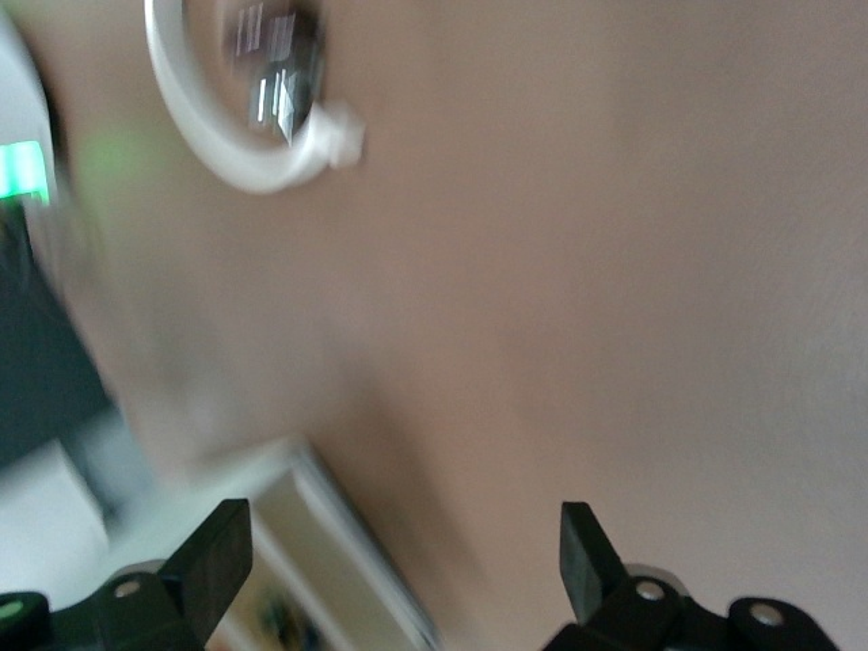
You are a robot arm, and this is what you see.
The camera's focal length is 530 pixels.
Prompt: pointing at the white curved plastic clip @ x=330, y=136: required horizontal and vertical move
(in inches) A rough figure will do.
Response: 2 inches to the left, 7 inches up

